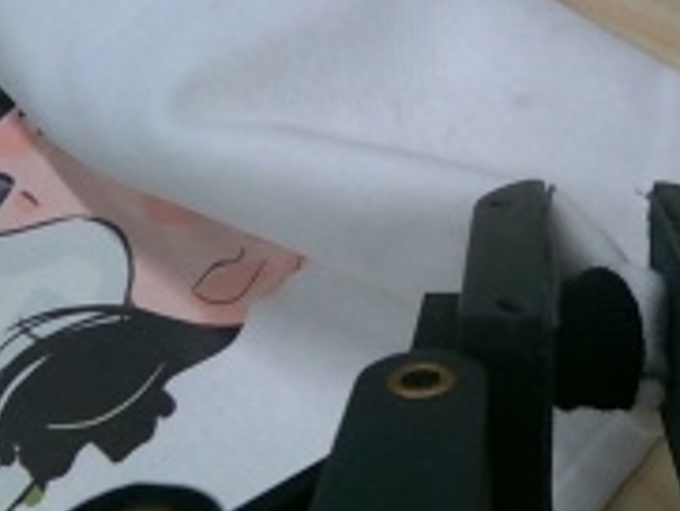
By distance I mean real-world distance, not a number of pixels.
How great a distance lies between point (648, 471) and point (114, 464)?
0.097 meters

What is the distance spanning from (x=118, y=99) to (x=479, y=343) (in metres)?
0.095

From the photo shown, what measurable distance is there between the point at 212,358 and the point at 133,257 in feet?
0.116

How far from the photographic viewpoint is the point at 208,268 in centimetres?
18.0

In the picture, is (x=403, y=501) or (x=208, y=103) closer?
(x=403, y=501)

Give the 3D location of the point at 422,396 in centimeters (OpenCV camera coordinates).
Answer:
(0.7, 1.2, 6.9)

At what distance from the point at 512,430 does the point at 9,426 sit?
0.427ft

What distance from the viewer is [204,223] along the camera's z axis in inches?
7.35

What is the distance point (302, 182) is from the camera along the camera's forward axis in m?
0.119

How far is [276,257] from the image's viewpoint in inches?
6.88

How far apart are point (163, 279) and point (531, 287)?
0.389 ft

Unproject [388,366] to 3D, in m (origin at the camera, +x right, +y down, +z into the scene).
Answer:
(0.005, 0.010, 0.074)

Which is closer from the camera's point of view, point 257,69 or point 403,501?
point 403,501

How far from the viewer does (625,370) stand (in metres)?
0.083

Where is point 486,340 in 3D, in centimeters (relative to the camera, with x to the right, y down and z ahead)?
(1.3, 0.8, 7.4)

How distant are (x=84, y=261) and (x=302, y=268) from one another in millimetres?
51

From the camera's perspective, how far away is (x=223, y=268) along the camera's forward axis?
0.178 m

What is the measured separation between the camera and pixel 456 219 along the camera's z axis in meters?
0.109

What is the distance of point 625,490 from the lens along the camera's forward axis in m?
0.120

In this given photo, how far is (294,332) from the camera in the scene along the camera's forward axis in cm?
16.2
